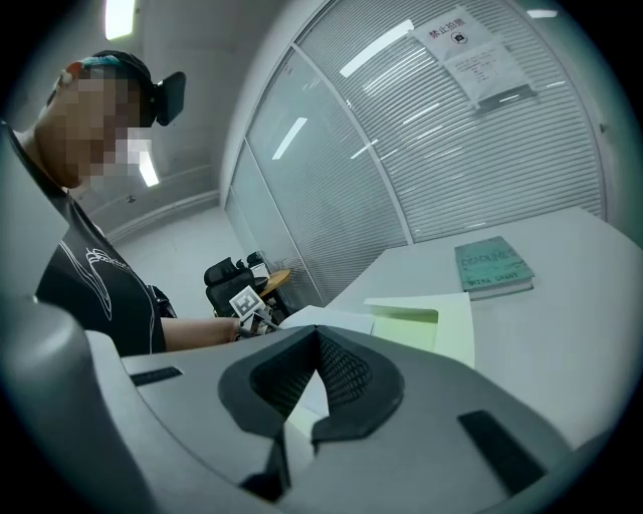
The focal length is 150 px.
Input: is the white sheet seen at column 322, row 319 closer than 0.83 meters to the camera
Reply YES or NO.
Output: YES
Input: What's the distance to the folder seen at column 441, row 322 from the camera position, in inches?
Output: 7.8 inches
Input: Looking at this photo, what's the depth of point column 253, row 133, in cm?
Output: 124.7 centimeters
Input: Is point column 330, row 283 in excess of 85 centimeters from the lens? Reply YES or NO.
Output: YES
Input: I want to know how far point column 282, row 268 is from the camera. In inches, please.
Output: 81.8 inches
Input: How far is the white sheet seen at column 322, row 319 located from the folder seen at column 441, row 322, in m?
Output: 0.366 meters
